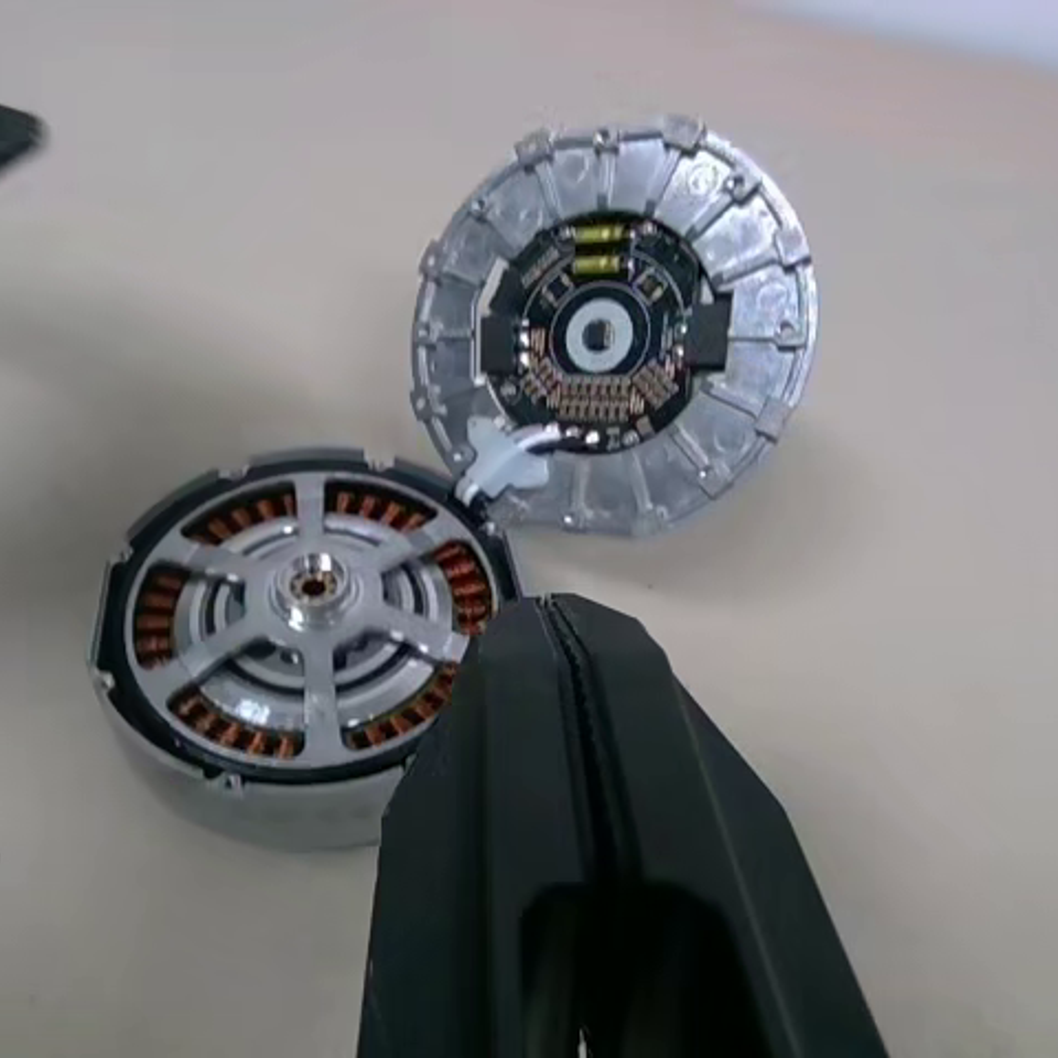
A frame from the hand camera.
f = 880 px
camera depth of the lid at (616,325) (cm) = 19.8
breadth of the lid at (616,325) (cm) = 9.0
